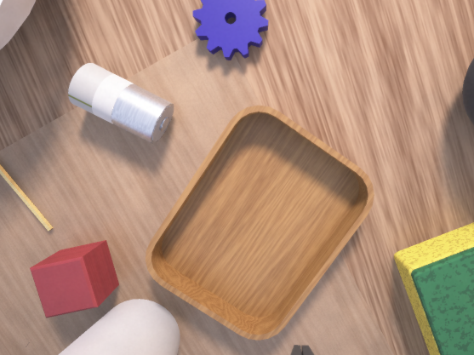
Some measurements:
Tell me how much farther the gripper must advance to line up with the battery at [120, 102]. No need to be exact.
4 cm or so.

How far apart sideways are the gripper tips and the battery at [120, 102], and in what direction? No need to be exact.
Should be 10 cm left.

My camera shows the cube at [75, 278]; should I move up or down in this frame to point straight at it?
Direction: up.

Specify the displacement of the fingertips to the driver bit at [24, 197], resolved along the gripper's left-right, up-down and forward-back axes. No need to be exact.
Move the gripper 17 cm left, 6 cm up and 6 cm forward.

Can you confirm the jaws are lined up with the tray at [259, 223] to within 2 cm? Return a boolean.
False

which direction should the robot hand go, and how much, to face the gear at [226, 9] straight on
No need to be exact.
Just 4 cm left and 17 cm up.

